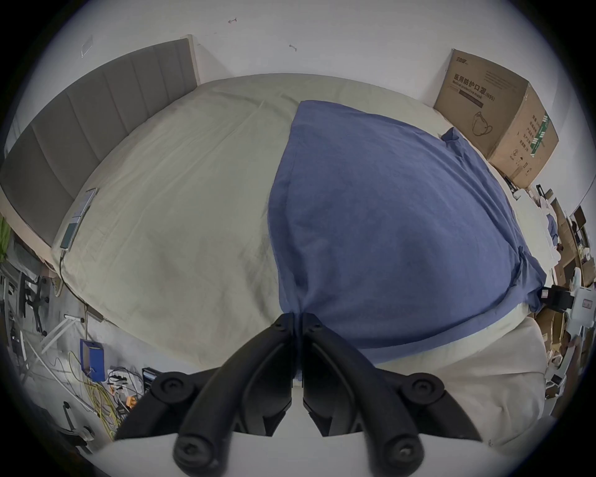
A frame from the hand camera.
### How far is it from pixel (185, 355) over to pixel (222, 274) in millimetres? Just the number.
89

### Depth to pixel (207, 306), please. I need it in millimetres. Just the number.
140

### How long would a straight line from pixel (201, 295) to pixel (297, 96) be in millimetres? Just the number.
550

